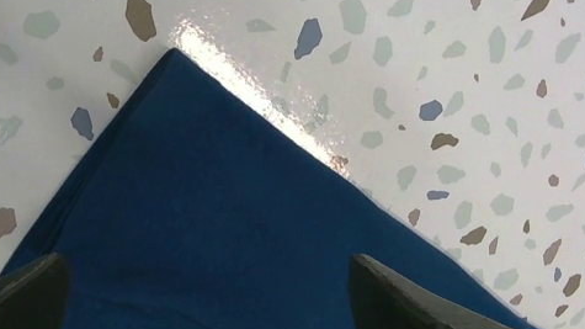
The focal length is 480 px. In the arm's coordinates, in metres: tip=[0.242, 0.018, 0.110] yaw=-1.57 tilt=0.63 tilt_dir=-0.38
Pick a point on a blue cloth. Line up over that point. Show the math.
Blue cloth: at (207, 238)
Spot straight below the gripper: (162, 181)
Offset right in the picture ≈ 0.023 m
Offset up in the picture ≈ -0.032 m
Picture right, in the arm's axes = (cos(yaw), sin(yaw)) = (cos(-1.57), sin(-1.57)) = (0.001, -1.000)
Picture up, in the arm's axes = (-sin(yaw), cos(yaw)) = (1.000, 0.001)
Move = offset right × picture right + offset up × picture up = 0.023 × (0.001, -1.000) + (-0.032) × (1.000, 0.001) = (-0.032, -0.023) m
Goal = tip + move = (0.242, 0.018) + (-0.032, -0.023) = (0.210, -0.005) m
Distance to move = √((-0.032)² + (-0.023)²) = 0.039 m
Lined up to begin with (within 0.02 m)? 0.039 ≥ 0.02, so no
